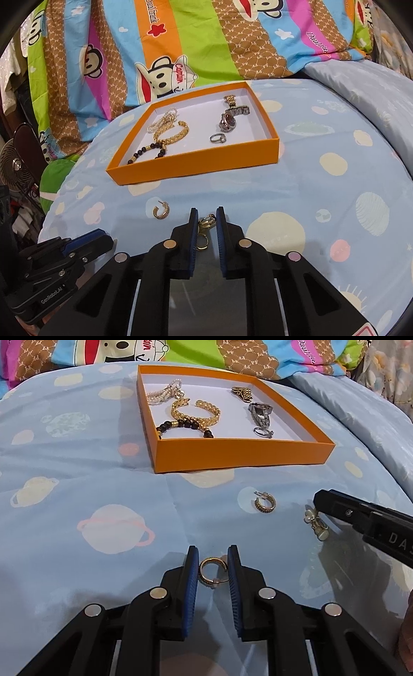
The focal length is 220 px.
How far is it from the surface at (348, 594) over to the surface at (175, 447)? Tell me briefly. Best guess: 175 millimeters.
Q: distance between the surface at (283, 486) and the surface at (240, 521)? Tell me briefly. About 67 millimeters.
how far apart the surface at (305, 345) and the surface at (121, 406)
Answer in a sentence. I'd say 676 millimeters.
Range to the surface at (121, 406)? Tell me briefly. Around 225 millimeters.
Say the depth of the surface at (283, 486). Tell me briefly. Estimated at 194 millimeters.
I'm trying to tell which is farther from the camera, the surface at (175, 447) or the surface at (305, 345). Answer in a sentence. My answer is the surface at (305, 345).
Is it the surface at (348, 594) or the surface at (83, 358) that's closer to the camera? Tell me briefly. The surface at (348, 594), it seems.
